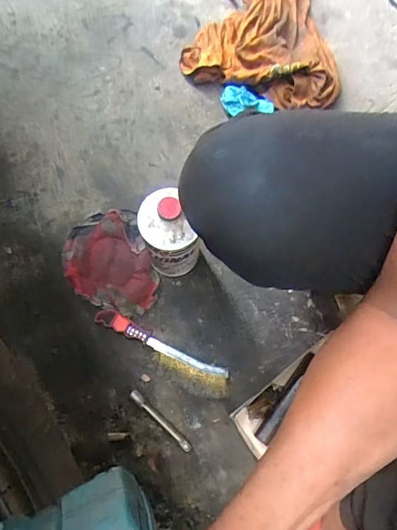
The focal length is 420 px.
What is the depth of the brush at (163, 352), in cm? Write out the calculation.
Opposite edges: (94, 317), (227, 387)
Actual span across the view: about 24.4 cm
Span in the image = sqrt((227 - 94)^2 + (387 - 317)^2) = 150 px
Depth = focal length * actual span / span in the image = 420 * 24.4 / 150 = 68.3 cm
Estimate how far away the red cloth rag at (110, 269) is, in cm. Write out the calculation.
Opposite edges: (126, 210), (126, 316)
Actual span across the view: about 18.0 cm
Span in the image = 316 - 210 = 106 px
Depth = focal length * actual span / span in the image = 420 * 18.0 / 106 = 71.3 cm
